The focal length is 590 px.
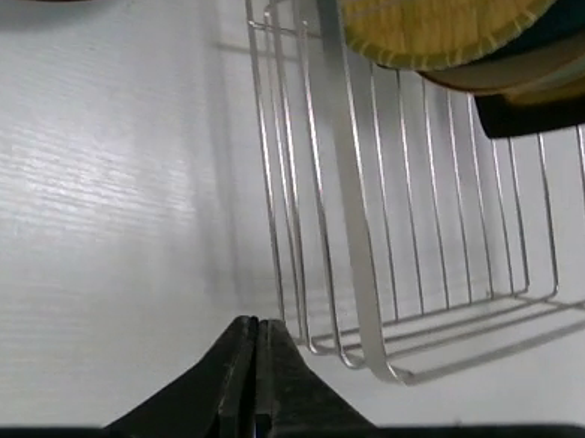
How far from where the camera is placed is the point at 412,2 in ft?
1.234

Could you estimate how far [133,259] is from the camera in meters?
0.313

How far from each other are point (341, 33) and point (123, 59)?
125mm

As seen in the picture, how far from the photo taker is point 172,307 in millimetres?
323

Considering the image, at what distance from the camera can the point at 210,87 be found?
0.361 meters

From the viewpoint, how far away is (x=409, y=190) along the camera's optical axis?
46.7cm

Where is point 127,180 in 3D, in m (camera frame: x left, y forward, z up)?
(0.089, 0.317, 0.021)

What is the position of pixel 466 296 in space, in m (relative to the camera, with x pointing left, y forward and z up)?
(-0.148, 0.500, -0.067)

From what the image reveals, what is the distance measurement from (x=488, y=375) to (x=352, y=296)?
179 mm

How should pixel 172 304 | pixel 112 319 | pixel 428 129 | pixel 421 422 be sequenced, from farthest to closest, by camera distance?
pixel 428 129 → pixel 421 422 → pixel 172 304 → pixel 112 319

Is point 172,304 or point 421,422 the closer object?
point 172,304

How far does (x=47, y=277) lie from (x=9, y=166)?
0.056 meters

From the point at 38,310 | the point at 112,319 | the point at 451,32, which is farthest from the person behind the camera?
the point at 451,32

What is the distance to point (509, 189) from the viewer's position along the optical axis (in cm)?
56.6

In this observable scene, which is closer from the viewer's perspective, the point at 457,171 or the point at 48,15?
the point at 48,15

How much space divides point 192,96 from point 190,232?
8.1cm

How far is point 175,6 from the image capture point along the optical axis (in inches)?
13.94

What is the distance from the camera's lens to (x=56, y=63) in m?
0.301

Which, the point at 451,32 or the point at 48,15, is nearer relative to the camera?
the point at 48,15

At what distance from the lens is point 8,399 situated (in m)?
0.262

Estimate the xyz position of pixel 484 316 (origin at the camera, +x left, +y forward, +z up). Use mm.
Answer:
(-165, 501, -84)

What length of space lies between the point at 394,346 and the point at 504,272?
0.166 m

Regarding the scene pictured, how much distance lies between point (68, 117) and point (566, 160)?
0.540 metres
